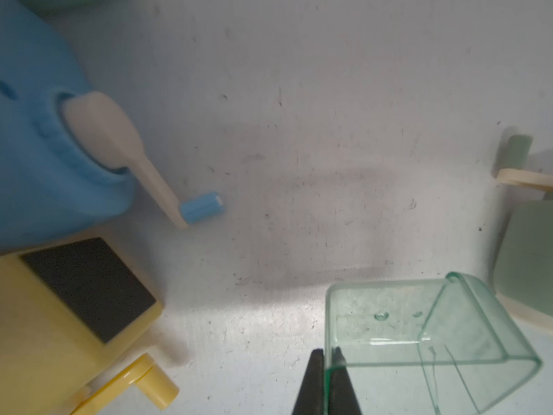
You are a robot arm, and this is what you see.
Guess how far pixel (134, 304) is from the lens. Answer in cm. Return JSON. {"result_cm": 12.7}
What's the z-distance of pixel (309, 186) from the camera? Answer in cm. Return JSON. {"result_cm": 14.0}
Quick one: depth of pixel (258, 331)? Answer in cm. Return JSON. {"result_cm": 14.4}
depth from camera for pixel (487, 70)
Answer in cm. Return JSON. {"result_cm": 13.6}
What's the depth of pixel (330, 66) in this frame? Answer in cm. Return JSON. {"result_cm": 13.9}
